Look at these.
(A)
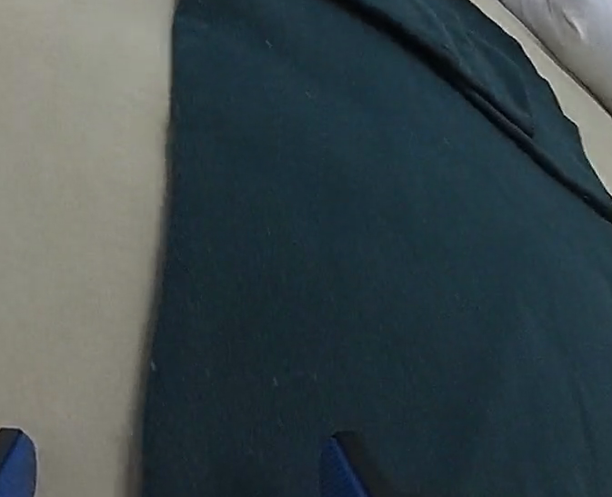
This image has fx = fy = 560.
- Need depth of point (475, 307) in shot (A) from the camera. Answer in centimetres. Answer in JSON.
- {"result_cm": 25.0}
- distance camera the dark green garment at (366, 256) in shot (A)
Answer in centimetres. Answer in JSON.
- {"result_cm": 21.2}
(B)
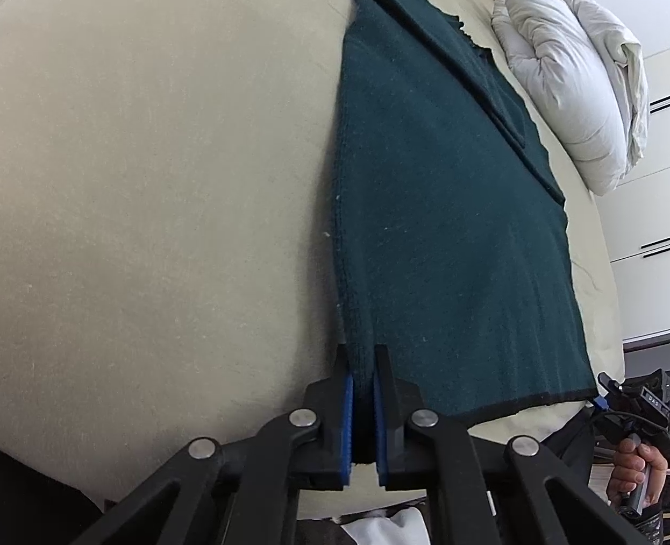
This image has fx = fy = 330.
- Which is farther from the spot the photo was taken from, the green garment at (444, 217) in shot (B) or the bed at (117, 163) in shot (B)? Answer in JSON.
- {"result": "green garment"}
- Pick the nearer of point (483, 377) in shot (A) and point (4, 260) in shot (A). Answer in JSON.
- {"result": "point (4, 260) in shot (A)"}
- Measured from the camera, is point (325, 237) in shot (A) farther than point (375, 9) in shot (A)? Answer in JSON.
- {"result": false}
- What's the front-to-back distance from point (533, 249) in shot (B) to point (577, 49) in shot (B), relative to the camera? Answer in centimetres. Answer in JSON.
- {"result_cm": 20.5}
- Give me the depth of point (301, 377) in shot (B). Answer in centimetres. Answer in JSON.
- {"result_cm": 12.3}
